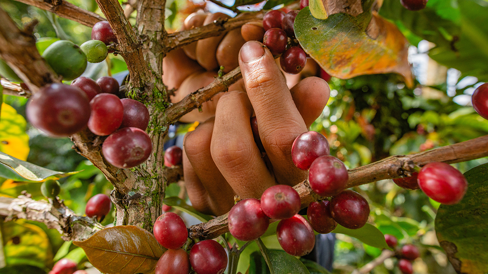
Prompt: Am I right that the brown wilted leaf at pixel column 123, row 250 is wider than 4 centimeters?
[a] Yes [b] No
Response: b

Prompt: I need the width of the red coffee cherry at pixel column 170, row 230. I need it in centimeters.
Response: 1.4 centimeters

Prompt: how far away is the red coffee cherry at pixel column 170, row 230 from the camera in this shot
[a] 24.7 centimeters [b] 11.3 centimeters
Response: b

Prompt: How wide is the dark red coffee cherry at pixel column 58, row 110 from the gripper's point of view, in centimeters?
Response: 1.3 centimeters

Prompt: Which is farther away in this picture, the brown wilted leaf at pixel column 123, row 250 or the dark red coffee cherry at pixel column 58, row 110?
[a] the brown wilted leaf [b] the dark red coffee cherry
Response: a

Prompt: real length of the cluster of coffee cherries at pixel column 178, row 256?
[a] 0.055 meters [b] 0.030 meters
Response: b

